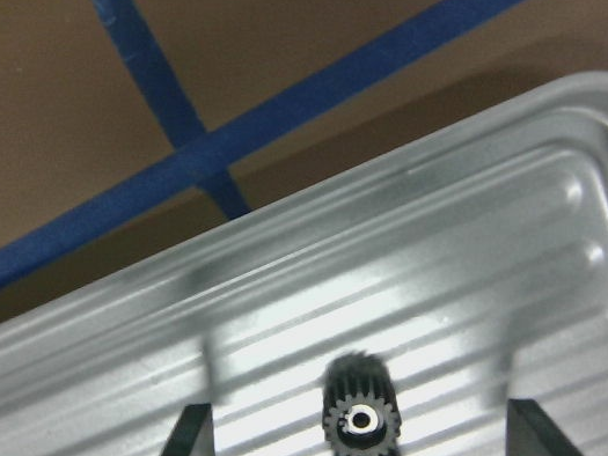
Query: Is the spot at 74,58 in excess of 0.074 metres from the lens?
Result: yep
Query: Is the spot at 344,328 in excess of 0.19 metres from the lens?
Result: nope
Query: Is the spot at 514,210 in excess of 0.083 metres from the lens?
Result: yep
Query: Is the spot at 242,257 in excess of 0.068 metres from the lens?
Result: yep
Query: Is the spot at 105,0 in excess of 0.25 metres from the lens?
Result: nope
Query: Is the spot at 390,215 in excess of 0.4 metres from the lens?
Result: nope
